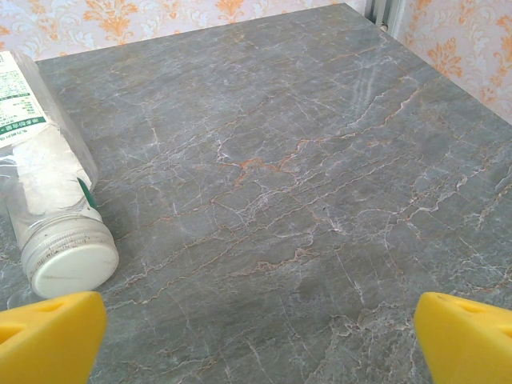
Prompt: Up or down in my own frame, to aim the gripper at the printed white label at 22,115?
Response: It's up in the gripper's frame.

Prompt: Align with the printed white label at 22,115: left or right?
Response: I'm going with left.

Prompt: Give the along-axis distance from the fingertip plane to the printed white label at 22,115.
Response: Close to 11.5 centimetres.

